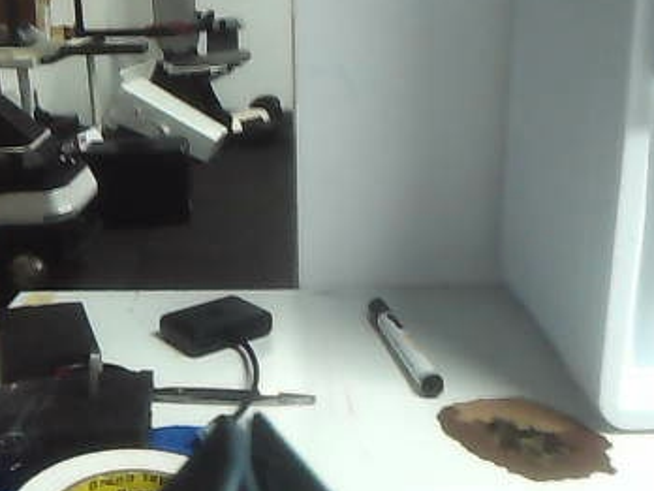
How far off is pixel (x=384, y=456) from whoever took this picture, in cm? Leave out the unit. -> 51.1
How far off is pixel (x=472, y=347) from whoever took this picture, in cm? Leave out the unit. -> 64.7
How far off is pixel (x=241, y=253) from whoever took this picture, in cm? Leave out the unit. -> 308.6
